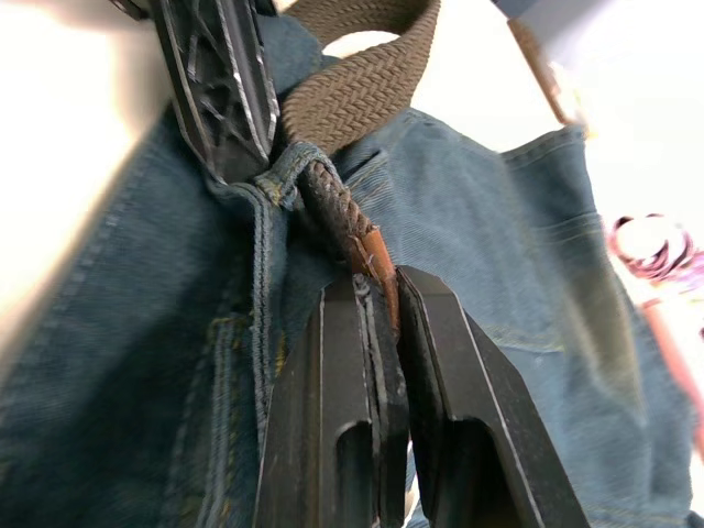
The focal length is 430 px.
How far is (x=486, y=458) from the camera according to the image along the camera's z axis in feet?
0.189

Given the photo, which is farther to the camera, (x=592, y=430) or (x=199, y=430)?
(x=592, y=430)

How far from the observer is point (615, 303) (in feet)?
0.985

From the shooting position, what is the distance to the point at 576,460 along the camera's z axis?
231 mm

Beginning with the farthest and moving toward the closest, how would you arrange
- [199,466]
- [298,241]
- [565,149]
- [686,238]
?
[686,238] > [565,149] > [298,241] > [199,466]

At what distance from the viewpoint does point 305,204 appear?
0.126 m

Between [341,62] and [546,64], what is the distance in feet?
1.891

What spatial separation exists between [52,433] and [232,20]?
116 mm

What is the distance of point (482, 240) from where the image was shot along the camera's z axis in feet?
0.901

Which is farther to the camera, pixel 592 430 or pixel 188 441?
pixel 592 430

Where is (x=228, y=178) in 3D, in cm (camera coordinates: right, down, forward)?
(-3.8, -2.6, 13.5)

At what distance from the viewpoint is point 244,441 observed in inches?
3.96

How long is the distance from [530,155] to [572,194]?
0.047m

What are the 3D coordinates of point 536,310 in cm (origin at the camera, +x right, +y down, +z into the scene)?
(11.8, 3.1, 27.5)

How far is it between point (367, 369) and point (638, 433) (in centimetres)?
27.8

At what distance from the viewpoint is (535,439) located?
0.057 meters

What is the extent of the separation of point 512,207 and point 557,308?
0.081 meters

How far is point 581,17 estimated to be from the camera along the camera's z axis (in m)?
0.791

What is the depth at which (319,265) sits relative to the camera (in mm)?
120

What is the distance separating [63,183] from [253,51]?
67 mm

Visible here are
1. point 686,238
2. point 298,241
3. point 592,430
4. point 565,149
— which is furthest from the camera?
point 686,238

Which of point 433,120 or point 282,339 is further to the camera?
point 433,120

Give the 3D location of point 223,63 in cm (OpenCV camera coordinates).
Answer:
(-3.7, -5.8, 12.5)
